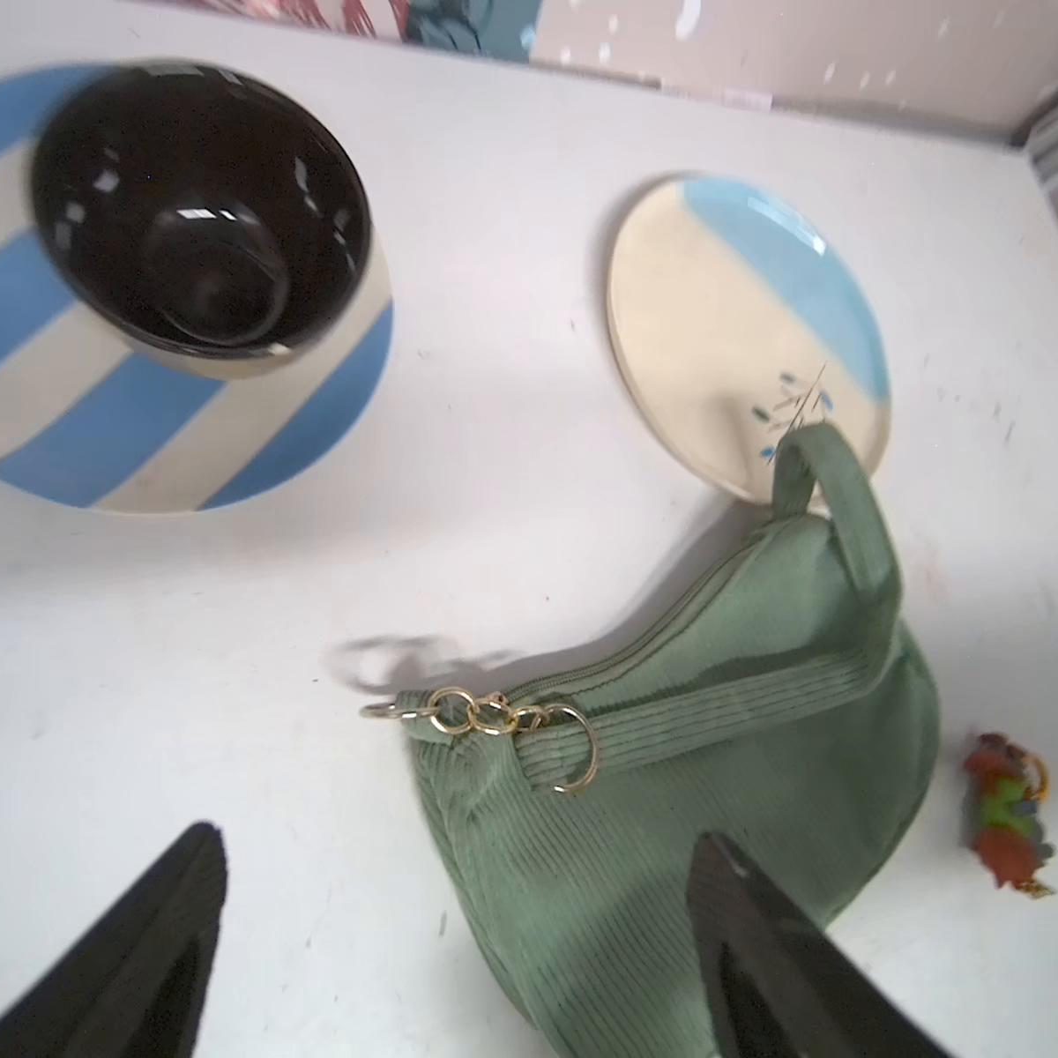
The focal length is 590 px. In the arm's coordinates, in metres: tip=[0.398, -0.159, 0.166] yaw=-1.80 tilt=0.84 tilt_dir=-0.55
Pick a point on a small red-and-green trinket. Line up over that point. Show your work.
Small red-and-green trinket: at (1004, 816)
Spot straight below the gripper: (332, 777)
Offset right in the picture ≈ 0.355 m
Offset up in the picture ≈ -0.026 m
Picture right, in the arm's axes = (cos(yaw), sin(yaw)) = (cos(-1.80), sin(-1.80)) = (-0.227, -0.974)
Picture up, in the arm's axes = (-sin(yaw), cos(yaw)) = (0.974, -0.227)
Move = offset right × picture right + offset up × picture up = 0.355 × (-0.227, -0.974) + (-0.026) × (0.974, -0.227) = (-0.106, -0.340) m
New position = tip + move = (0.398, -0.159) + (-0.106, -0.340) = (0.292, -0.499) m
Length of the move = √((-0.106)² + (-0.340)²) = 0.356 m
Lined up before moving (within 0.02 m)? 0.356 ≥ 0.02, so no
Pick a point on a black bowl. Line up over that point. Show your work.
Black bowl: at (193, 210)
Spot straight below the gripper: (332, 777)
Offset right in the picture ≈ -0.074 m
Offset up in the picture ≈ 0.202 m
Picture right, in the arm's axes = (cos(yaw), sin(yaw)) = (cos(-1.80), sin(-1.80)) = (-0.227, -0.974)
Picture up, in the arm's axes = (-sin(yaw), cos(yaw)) = (0.974, -0.227)
Move = offset right × picture right + offset up × picture up = -0.074 × (-0.227, -0.974) + 0.202 × (0.974, -0.227) = (0.214, 0.026) m
New position = tip + move = (0.398, -0.159) + (0.214, 0.026) = (0.612, -0.133) m
Length of the move = √(0.214² + 0.026²) = 0.216 m
Lined up before moving (within 0.02 m)? 0.216 ≥ 0.02, so no
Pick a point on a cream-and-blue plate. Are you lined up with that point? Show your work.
Cream-and-blue plate: at (725, 320)
Spot straight below the gripper: (332, 777)
Offset right in the picture ≈ 0.217 m
Offset up in the picture ≈ 0.236 m
Picture right, in the arm's axes = (cos(yaw), sin(yaw)) = (cos(-1.80), sin(-1.80)) = (-0.227, -0.974)
Picture up, in the arm's axes = (-sin(yaw), cos(yaw)) = (0.974, -0.227)
Move = offset right × picture right + offset up × picture up = 0.217 × (-0.227, -0.974) + 0.236 × (0.974, -0.227) = (0.181, -0.265) m
New position = tip + move = (0.398, -0.159) + (0.181, -0.265) = (0.579, -0.424) m
Length of the move = √(0.181² + (-0.265)²) = 0.321 m
Lined up (within 0.02 m)? 0.321 ≥ 0.02, so no
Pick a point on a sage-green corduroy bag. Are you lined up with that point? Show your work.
Sage-green corduroy bag: at (725, 733)
Spot straight below the gripper: (332, 777)
Offset right in the picture ≈ 0.172 m
Offset up in the picture ≈ 0.015 m
Picture right, in the arm's axes = (cos(yaw), sin(yaw)) = (cos(-1.80), sin(-1.80)) = (-0.227, -0.974)
Picture up, in the arm's axes = (-sin(yaw), cos(yaw)) = (0.974, -0.227)
Move = offset right × picture right + offset up × picture up = 0.172 × (-0.227, -0.974) + 0.015 × (0.974, -0.227) = (-0.024, -0.171) m
New position = tip + move = (0.398, -0.159) + (-0.024, -0.171) = (0.374, -0.330) m
Length of the move = √((-0.024)² + (-0.171)²) = 0.173 m
Lined up (within 0.02 m)? 0.173 ≥ 0.02, so no
